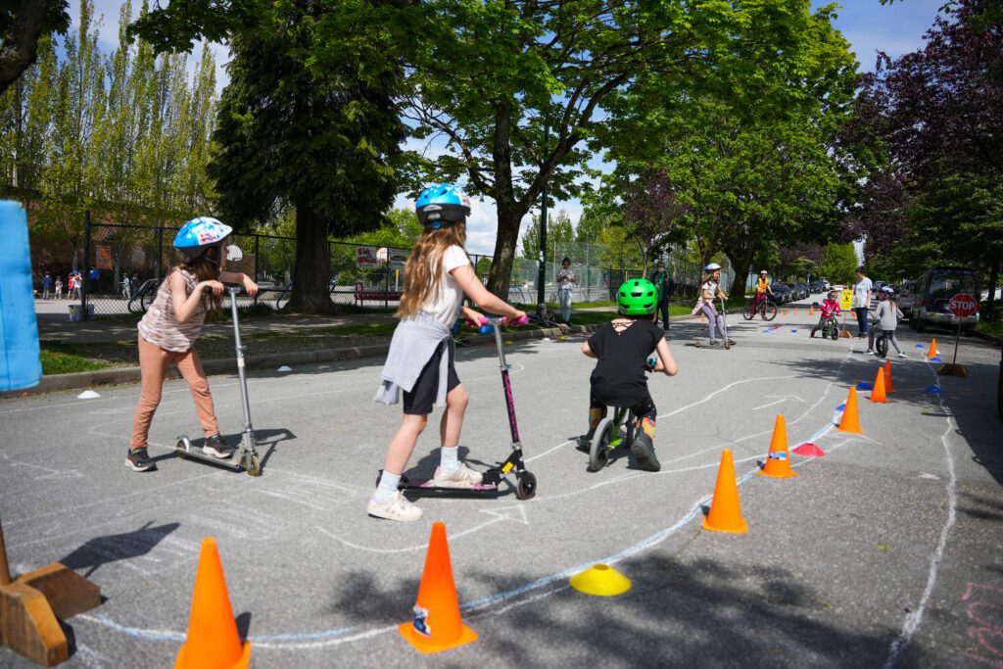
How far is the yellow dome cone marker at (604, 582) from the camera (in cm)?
334.4
